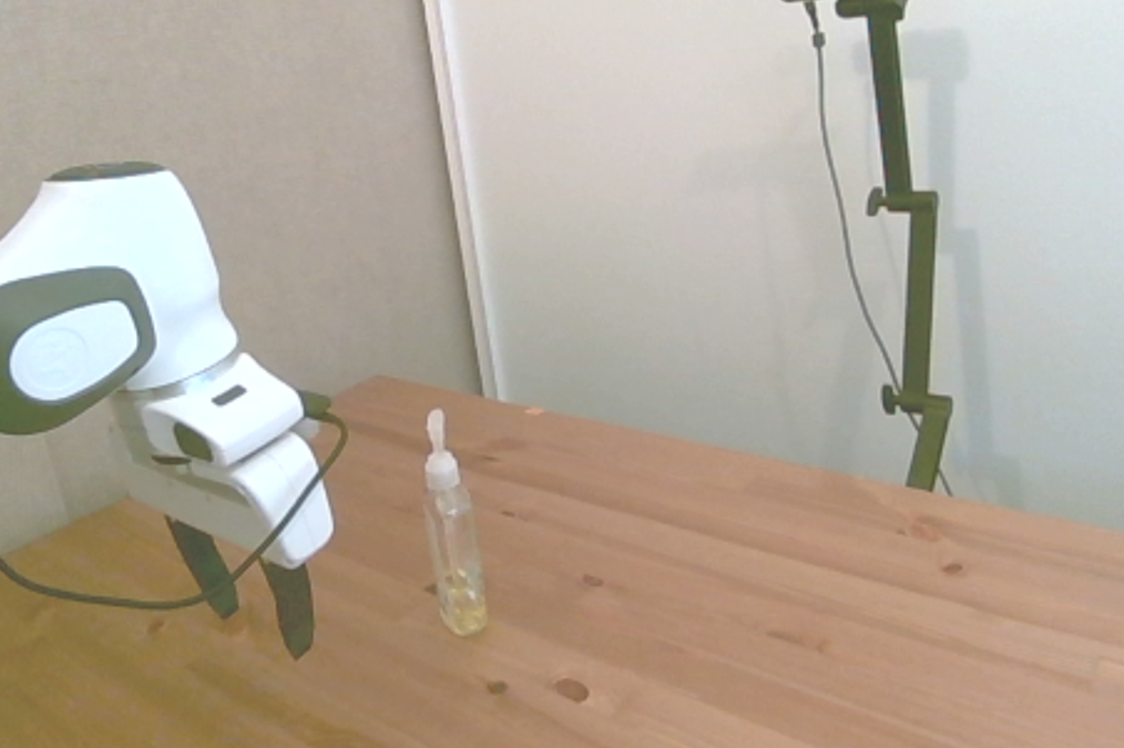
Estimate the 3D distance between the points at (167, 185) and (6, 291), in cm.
11.5
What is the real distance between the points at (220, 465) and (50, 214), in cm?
17.6
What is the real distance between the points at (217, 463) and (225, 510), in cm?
5.5
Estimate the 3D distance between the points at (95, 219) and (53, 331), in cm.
7.2
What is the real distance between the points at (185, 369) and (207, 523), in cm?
12.3
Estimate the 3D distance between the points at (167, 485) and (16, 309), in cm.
21.0
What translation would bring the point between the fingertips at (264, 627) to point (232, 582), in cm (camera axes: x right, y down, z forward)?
-3.0, -2.5, 2.4
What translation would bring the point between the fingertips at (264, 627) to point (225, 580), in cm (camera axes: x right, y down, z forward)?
-3.4, -2.8, 1.9
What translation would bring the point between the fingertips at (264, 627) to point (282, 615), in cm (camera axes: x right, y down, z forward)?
2.5, -2.7, -5.2
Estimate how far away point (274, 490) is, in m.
0.59
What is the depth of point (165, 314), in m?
0.59
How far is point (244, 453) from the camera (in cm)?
58.6
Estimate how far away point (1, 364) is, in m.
0.51
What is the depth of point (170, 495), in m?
0.68
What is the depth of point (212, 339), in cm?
61.6
